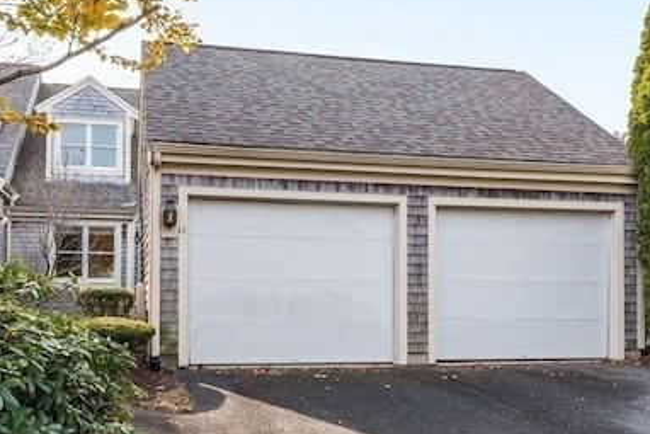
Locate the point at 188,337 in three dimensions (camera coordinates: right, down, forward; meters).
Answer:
(-1.59, 1.39, 8.67)

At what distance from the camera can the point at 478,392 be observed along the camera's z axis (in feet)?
25.9

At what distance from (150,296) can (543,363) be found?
5.07 m

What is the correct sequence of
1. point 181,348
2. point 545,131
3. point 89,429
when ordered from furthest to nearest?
point 545,131 > point 181,348 > point 89,429

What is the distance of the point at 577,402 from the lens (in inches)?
299

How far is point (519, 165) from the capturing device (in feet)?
31.9

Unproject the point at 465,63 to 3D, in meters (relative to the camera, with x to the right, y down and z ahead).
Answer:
(2.49, -2.73, 13.13)

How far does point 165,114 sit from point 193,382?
3.35 m

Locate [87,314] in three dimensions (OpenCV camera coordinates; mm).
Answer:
(-3564, 1448, 11159)

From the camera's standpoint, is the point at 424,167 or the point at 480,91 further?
the point at 480,91

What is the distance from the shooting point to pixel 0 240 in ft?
53.9

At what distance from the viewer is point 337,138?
960 cm

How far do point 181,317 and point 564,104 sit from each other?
7.32 m

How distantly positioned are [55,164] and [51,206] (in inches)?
72.5

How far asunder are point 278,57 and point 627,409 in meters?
7.42

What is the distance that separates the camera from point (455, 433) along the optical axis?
247 inches

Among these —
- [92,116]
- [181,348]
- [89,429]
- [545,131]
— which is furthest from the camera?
[92,116]

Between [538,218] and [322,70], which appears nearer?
[538,218]

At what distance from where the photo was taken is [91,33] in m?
3.19

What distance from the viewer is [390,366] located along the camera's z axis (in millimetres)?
9295

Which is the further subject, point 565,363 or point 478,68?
point 478,68

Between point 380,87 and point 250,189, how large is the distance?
3624 millimetres

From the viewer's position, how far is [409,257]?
31.1 ft
